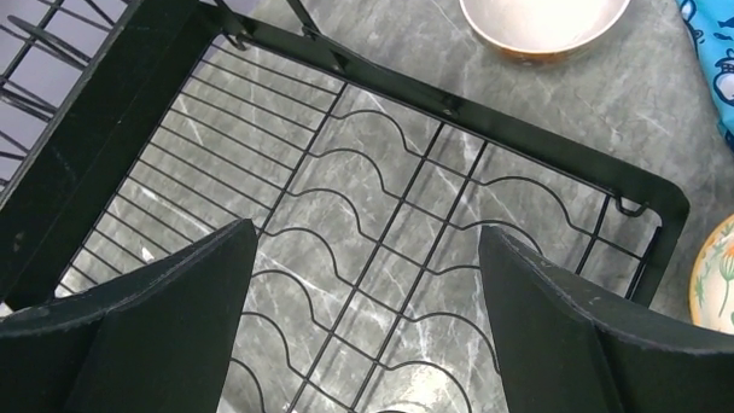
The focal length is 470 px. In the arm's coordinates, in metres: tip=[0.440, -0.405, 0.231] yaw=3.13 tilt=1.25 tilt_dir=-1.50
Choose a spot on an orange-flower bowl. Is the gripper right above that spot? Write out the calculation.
Orange-flower bowl: pixel (730, 283)
Where the gripper would land: (450, 302)
Gap right in the picture ≈ 0.178 m
Gap up in the picture ≈ 0.008 m
Picture right, in the arm's axes = (cos(yaw), sin(yaw)) = (cos(3.13), sin(3.13)) = (-1.000, 0.012)
Picture up, in the arm's axes = (-sin(yaw), cos(yaw)) = (-0.012, -1.000)
Move = gap right × picture right + gap up × picture up = 0.178 × (-1.000, 0.012) + 0.008 × (-0.012, -1.000) = (-0.178, -0.006) m
Target = tip + move = (0.440, -0.405) + (-0.178, -0.006) = (0.262, -0.411) m
Distance to move = √((-0.178)² + (-0.006)²) = 0.178 m
Lined up (within 0.02 m)? 0.178 ≥ 0.02, so no
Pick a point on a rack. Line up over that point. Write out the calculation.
Rack: pixel (205, 115)
Where the gripper would land: (450, 302)
Gap right in the picture ≈ -0.220 m
Gap up in the picture ≈ 0.171 m
Picture right, in the arm's axes = (cos(yaw), sin(yaw)) = (cos(3.13), sin(3.13)) = (-1.000, 0.012)
Picture up, in the arm's axes = (-sin(yaw), cos(yaw)) = (-0.012, -1.000)
Move = gap right × picture right + gap up × picture up = -0.220 × (-1.000, 0.012) + 0.171 × (-0.012, -1.000) = (0.218, -0.174) m
Target = tip + move = (0.440, -0.405) + (0.218, -0.174) = (0.658, -0.579) m
Distance to move = √(0.218² + (-0.174)²) = 0.279 m
Already lined up (within 0.02 m)? 0.279 ≥ 0.02, so no
